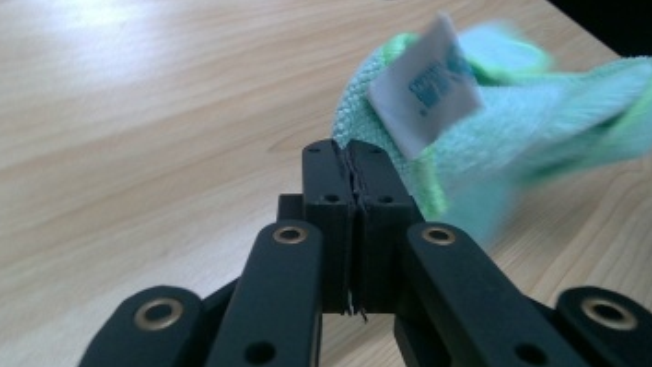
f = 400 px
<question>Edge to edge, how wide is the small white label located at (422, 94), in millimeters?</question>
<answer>27 mm</answer>
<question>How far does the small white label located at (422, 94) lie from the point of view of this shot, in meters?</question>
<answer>0.107 m</answer>
